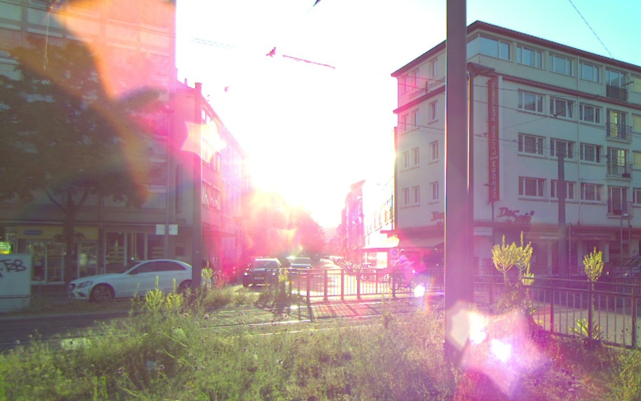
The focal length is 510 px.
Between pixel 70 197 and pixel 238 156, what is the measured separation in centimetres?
3171

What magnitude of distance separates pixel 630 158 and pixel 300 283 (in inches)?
1326

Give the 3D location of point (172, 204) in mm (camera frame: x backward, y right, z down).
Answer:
(-32069, -8674, 293)

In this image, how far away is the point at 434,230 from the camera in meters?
34.3

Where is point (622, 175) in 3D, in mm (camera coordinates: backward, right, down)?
(-37408, 23349, -1906)

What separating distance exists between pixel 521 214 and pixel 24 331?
90.4 feet

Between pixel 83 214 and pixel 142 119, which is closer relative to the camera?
pixel 142 119

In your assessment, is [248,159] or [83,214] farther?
[248,159]

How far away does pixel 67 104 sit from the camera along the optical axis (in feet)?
85.4

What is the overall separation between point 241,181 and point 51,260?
37017 mm

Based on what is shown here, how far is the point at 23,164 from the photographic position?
2471cm

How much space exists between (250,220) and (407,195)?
3030 cm

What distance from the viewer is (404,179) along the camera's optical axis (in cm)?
4015

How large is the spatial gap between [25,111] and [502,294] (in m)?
22.3

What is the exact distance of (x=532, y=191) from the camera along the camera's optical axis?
33.8m

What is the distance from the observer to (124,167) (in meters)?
24.3

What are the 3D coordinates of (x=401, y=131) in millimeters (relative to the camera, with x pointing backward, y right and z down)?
(-40754, 6551, -5219)

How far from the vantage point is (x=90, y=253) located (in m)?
30.3

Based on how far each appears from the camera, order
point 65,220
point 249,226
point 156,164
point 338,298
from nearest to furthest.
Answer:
point 338,298 → point 65,220 → point 156,164 → point 249,226

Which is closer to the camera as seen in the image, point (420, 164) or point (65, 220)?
point (65, 220)

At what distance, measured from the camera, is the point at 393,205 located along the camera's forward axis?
41.7m

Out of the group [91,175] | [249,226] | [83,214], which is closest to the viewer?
[91,175]

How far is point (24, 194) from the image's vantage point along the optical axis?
80.8 feet
